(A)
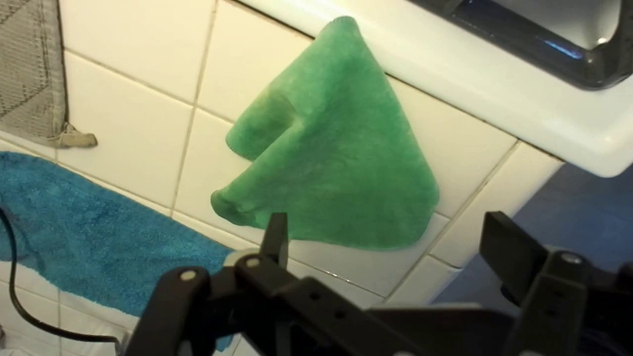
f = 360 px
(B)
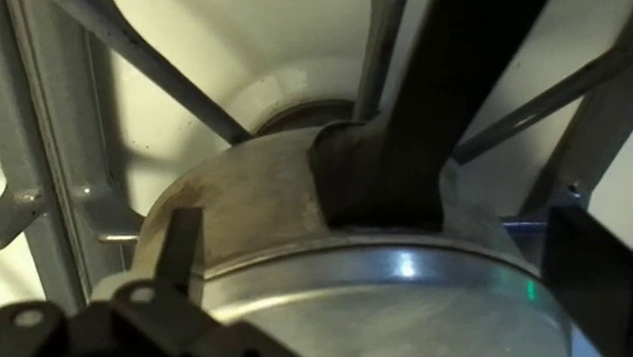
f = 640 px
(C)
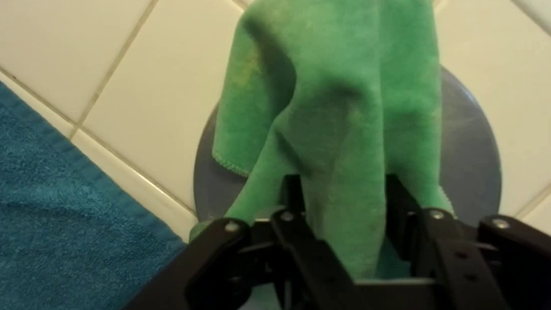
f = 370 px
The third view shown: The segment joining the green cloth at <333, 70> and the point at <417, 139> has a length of four centimetres.
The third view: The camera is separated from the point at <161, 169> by twenty-two centimetres.
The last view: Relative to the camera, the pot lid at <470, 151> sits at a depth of nineteen centimetres.
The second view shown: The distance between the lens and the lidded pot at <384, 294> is seventeen centimetres.
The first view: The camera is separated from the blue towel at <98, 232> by thirty-six centimetres.
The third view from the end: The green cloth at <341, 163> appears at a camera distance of twenty-eight centimetres.
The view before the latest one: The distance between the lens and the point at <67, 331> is eleven centimetres.
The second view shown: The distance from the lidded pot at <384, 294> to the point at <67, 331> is eight centimetres.
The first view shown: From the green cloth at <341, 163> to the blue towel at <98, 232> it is twenty-five centimetres.
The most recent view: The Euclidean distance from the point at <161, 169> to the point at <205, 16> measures nine centimetres.
